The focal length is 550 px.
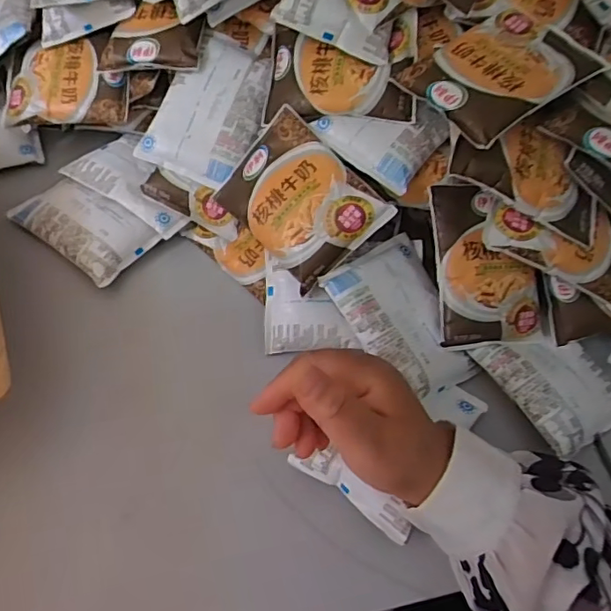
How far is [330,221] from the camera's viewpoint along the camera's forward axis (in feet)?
1.396

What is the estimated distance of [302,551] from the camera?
38.7 cm

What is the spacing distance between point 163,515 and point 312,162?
0.291m

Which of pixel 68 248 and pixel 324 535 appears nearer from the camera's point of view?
pixel 324 535

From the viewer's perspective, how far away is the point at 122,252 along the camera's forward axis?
0.477m

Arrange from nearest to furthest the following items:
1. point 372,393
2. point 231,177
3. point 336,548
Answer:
point 372,393 → point 336,548 → point 231,177

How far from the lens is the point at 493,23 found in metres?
0.438

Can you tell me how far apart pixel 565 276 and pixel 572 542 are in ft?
0.649

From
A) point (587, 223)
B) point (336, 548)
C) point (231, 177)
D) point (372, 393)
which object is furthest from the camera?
point (231, 177)

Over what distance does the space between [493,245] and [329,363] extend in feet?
0.588

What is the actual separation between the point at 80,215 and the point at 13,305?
0.315 feet

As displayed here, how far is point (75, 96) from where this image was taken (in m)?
0.508

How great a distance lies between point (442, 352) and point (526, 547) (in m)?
0.155

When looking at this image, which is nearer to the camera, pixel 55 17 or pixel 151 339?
pixel 151 339

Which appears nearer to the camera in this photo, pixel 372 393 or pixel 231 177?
pixel 372 393

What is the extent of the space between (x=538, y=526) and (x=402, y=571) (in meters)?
0.098

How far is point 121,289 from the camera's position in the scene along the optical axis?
0.472 meters

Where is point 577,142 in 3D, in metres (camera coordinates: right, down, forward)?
(0.208, -0.125, 0.421)

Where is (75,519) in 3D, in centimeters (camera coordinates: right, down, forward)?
(-16.5, 15.3, 39.3)

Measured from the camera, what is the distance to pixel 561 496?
12.98 inches

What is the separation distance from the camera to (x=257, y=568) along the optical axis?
1.269ft

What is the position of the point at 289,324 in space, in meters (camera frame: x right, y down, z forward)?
(-0.013, 0.015, 0.449)

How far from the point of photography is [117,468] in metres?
0.409
